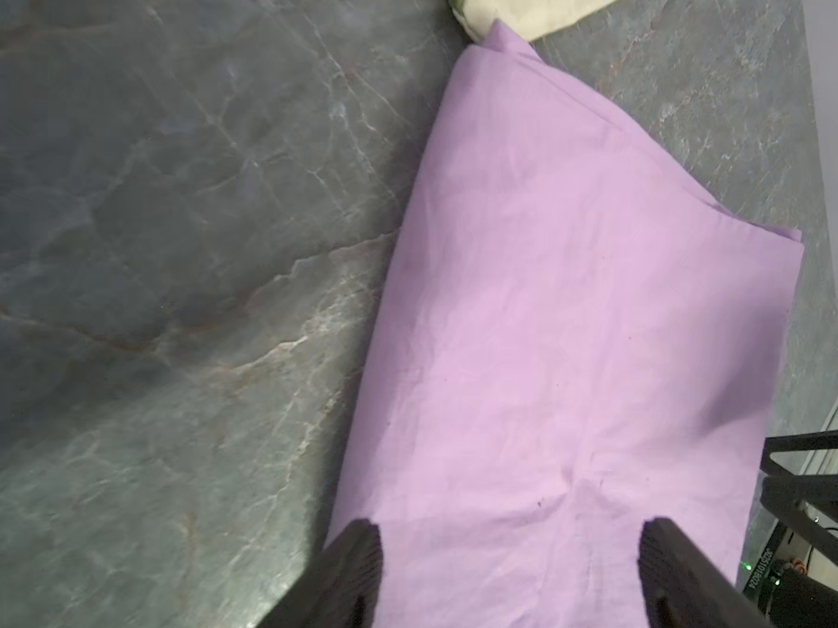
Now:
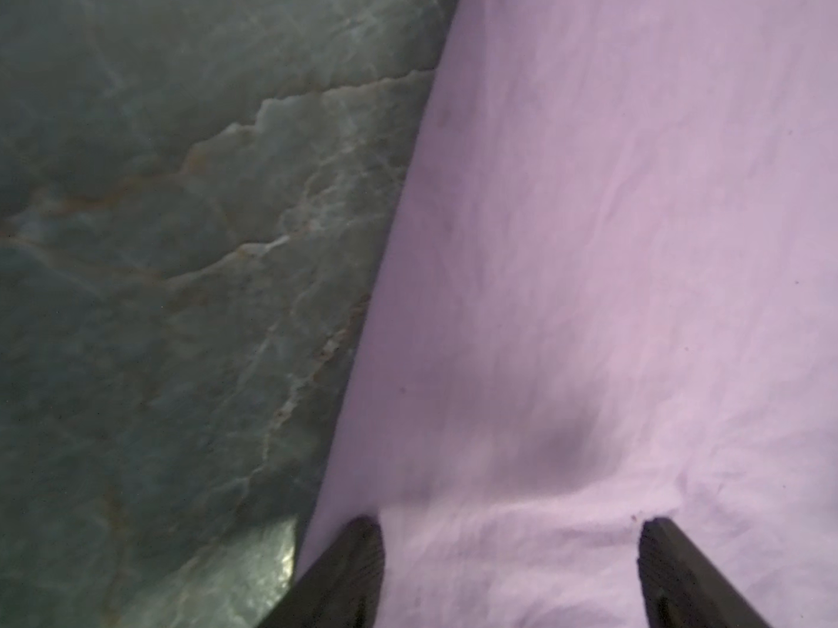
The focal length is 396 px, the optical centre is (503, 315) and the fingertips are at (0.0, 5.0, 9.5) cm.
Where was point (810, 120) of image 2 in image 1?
[614, 249]
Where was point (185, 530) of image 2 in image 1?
[234, 534]
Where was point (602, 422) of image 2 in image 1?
[511, 438]
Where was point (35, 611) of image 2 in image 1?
[135, 596]
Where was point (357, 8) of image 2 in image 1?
[349, 205]
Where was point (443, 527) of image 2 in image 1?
[418, 528]
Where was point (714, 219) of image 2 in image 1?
[564, 308]
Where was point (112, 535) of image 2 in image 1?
[189, 539]
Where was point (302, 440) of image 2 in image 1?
[311, 467]
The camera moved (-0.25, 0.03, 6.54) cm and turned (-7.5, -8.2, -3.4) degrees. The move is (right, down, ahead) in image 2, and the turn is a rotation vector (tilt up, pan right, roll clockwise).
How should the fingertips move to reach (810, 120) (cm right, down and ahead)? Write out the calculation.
Same point in image 1: (614, 249)
Lens distortion: small
Corrected for the turn = (614, 249) rotated by (7.5, 8.2, 3.4) degrees = (689, 198)
Parallax in x = 689 - 810 = -121 px
Pixels from centre = 689 - 503 = 186 px
Depth = (focal length · move right - pixels from centre · move ahead) / parallax = (396 · (-0.25) - 186 · 6.54) / (-121) = (-99 - 1216.44) / (-121) = -1315.44 / (-121) = 10.9 cm
Right of the camera ≈ 8.4 cm
Down from the camera ≈ -5.0 cm
From the fingertips = (right, down, depth) - fingertips = (8.4, -5.0, 10.9) - (0.0, 5.0, 9.5) = (8.4, -10.0, 1.4) cm
Would closing now pinch that exact spot? no
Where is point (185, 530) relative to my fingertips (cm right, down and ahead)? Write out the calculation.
Same point in image 1: (234, 534)
Lens distortion: small
Corrected for the turn = (234, 534) rotated by (7.5, 8.2, 3.4) degrees = (313, 444)
Parallax in x = 313 - 185 = 128 px
Pixels from centre = 313 - 503 = -190 px
Depth = (focal length · move right - pixels from centre · move ahead) / parallax = (396 · (-0.25) - (-190) · 6.54) / 128 = (-99 - (-1242.6)) / 128 = 1143.6 / 128 = 8.9 cm
Right of the camera ≈ -7.2 cm
Down from the camera ≈ 4.5 cm
From the fingertips = (right, down, depth) - fingertips = (-7.2, 4.5, 8.9) - (0.0, 5.0, 9.5) = (-7.2, -0.5, -0.6) cm
Would closing now pinch that exact spot? no
